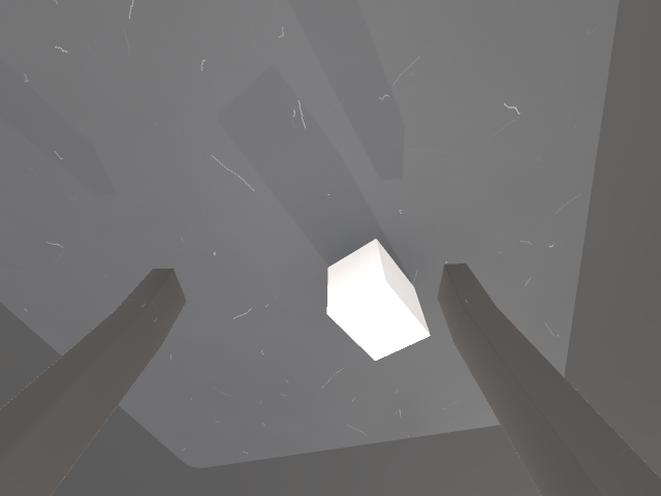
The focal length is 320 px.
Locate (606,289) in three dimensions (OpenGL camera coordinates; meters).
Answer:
(0.124, -0.019, -0.142)

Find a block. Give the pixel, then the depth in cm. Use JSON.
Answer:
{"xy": [375, 302], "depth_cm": 10.7}

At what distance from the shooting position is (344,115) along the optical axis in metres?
0.10

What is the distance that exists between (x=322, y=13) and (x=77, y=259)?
135 millimetres

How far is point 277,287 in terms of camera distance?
5.60 inches

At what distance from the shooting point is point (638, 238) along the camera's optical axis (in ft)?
0.42

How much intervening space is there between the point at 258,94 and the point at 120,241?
84mm

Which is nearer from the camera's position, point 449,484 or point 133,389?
point 133,389

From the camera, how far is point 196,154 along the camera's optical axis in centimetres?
11.0

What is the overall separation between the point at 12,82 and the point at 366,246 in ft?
0.42

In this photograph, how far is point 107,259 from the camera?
135 millimetres

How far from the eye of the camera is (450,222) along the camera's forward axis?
12.4cm

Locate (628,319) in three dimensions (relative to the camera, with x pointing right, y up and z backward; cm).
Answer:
(14.3, -3.5, -15.2)

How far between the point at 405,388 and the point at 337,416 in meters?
0.05

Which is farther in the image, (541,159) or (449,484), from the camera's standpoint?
(449,484)

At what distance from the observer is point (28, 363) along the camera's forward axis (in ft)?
0.57

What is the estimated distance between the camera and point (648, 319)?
152 mm

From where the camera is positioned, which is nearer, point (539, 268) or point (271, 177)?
point (271, 177)
